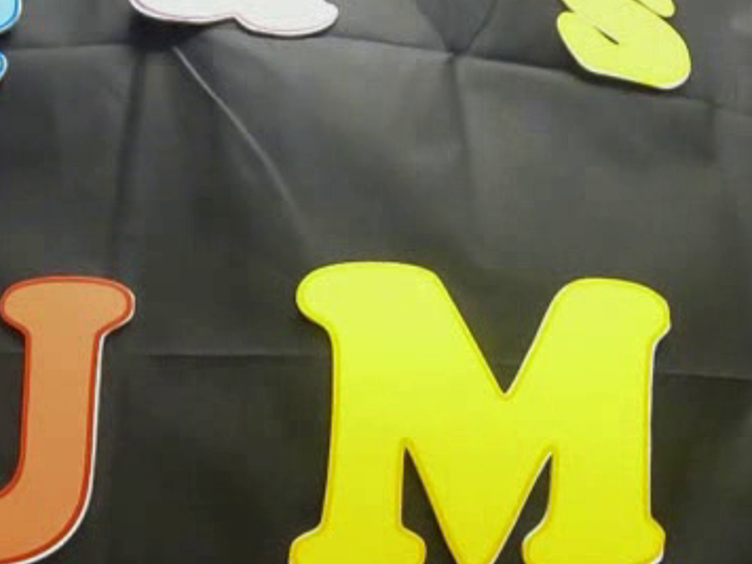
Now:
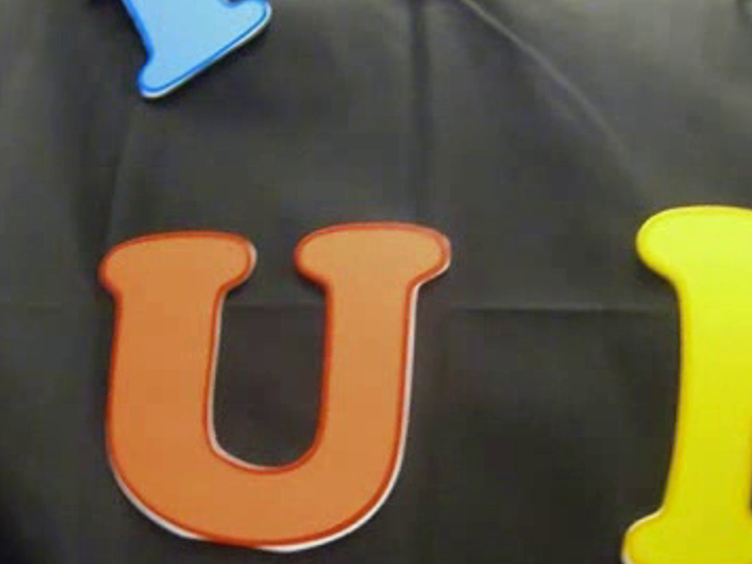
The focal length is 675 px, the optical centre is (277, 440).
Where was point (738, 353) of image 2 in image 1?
[384, 391]
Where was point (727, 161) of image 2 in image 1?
[394, 218]
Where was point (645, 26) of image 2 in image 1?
[346, 88]
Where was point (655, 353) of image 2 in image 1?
[312, 392]
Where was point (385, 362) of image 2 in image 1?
[72, 402]
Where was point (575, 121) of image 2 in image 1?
[259, 182]
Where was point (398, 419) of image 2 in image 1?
[88, 452]
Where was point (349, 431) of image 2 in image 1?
[46, 464]
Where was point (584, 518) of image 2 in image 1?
[256, 535]
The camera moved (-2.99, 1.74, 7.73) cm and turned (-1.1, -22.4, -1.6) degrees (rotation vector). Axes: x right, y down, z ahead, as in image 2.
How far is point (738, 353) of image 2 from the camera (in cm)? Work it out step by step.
In image 1: (384, 391)
Lens distortion: too large to triangulate
Estimated depth ≈ 39.9 cm
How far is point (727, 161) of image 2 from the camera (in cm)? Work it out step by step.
In image 1: (394, 218)
Lens distortion: too large to triangulate
Estimated depth ≈ 40.1 cm
